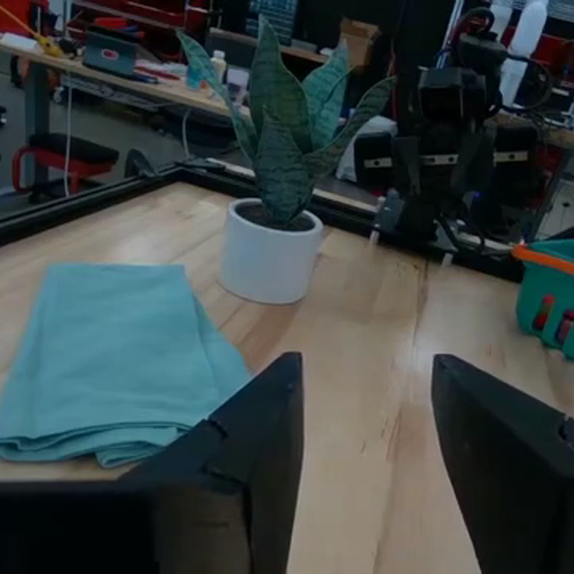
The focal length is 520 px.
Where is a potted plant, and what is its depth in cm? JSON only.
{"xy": [292, 142], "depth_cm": 42.6}
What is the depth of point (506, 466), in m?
0.074
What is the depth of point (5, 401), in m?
0.292
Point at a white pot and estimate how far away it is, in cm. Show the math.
Pixel: (267, 254)
Endpoints: (225, 243), (314, 263)
Size in the image = sqrt((314 - 225)^2 + (263 - 243)^2) = 91 px
Actual size ≈ 8.6 cm
Depth = focal length * actual size / size in the image = 520 * 8.6 / 91 = 49.1 cm
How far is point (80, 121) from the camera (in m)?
3.842
